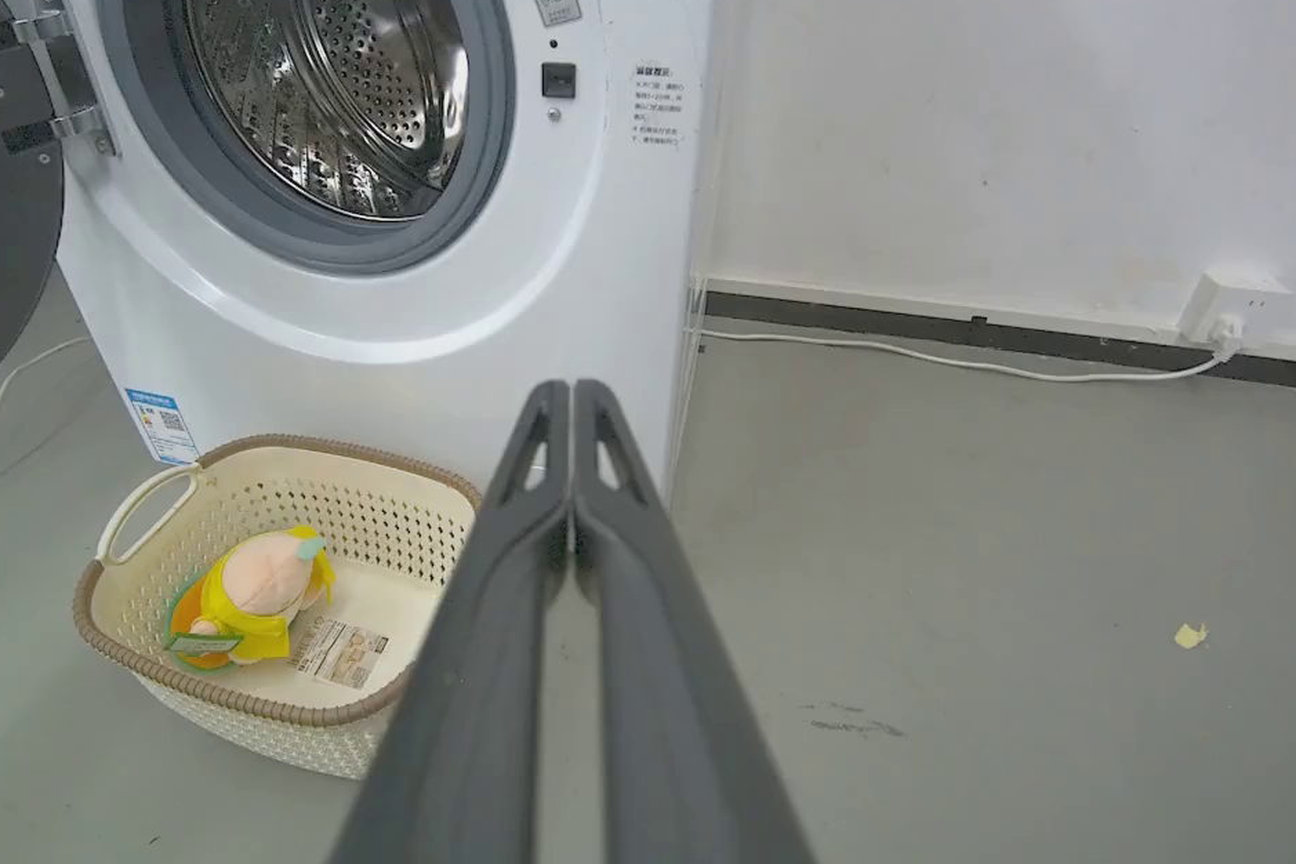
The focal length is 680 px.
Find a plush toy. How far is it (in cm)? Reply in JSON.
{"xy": [267, 578], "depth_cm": 54.4}
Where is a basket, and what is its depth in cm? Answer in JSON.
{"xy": [389, 509], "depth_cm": 65.8}
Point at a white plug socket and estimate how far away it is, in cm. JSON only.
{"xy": [1237, 293], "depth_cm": 83.2}
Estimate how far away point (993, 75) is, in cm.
81.1
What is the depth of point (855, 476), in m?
0.812
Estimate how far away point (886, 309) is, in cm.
101.4
